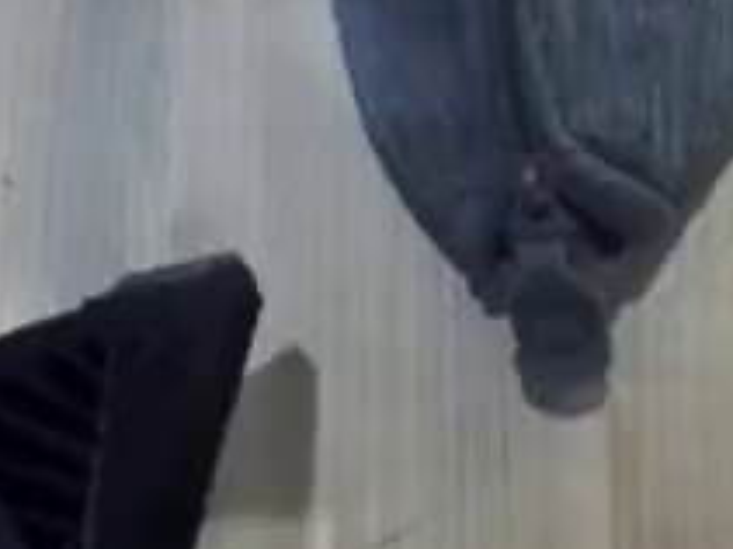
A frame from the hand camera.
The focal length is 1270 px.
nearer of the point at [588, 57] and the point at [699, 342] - the point at [588, 57]
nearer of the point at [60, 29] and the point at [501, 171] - the point at [501, 171]
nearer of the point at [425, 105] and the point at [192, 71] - the point at [425, 105]
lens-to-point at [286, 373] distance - 26.4cm
